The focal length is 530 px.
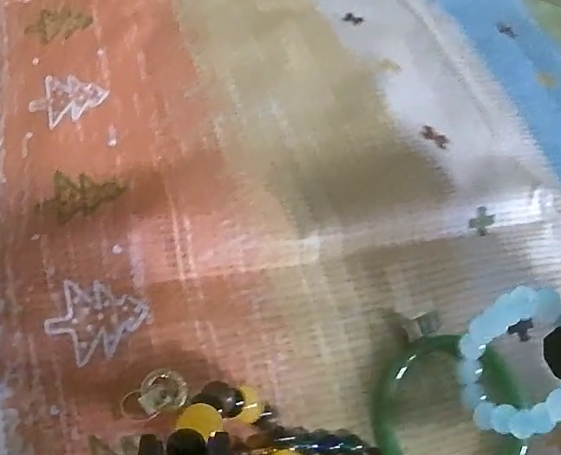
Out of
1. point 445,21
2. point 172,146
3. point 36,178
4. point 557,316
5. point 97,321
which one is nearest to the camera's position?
point 557,316

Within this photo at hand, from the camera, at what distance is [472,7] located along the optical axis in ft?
1.293

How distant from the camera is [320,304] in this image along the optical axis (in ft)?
0.742

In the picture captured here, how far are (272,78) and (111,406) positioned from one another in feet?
0.649

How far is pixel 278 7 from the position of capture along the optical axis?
33.7 cm

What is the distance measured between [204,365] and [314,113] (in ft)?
0.494

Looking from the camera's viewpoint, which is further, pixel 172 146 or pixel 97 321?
pixel 172 146

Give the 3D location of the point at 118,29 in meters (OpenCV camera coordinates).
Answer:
(-0.093, -0.124, 0.302)

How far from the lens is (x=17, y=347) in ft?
0.617

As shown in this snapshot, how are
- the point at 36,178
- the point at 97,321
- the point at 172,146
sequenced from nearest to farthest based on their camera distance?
the point at 97,321, the point at 36,178, the point at 172,146

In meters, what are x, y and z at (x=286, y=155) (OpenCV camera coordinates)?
(0.004, -0.036, 0.266)

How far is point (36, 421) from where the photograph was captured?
174mm

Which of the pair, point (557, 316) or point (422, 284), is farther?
point (422, 284)

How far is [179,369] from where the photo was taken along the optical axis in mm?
200

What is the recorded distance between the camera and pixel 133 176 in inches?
9.64

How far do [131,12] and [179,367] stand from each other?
0.230 m

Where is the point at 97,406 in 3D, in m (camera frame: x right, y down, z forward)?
(-0.068, 0.067, 0.184)

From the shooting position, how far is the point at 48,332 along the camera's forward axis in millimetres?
195

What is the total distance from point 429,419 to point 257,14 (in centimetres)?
26.0

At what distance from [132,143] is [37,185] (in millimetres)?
51

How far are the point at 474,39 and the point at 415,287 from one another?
22.7 centimetres

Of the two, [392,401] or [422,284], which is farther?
[422,284]

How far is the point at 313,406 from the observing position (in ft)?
0.664
